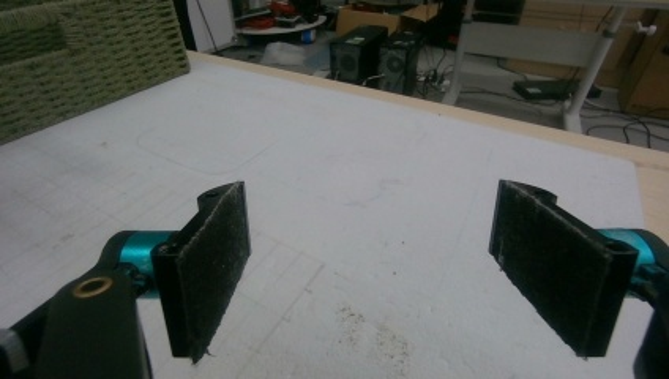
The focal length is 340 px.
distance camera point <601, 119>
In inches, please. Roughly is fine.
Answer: ~71in
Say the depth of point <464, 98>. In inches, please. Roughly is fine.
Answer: ~80in
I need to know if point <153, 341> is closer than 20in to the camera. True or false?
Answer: true
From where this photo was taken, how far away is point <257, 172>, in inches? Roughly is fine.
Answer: ~13in
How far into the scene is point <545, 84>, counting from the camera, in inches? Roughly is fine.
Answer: ~80in
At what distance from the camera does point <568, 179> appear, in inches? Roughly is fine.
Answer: ~12in
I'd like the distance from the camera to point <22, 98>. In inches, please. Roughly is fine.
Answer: ~15in
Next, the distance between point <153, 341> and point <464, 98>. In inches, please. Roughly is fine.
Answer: ~84in
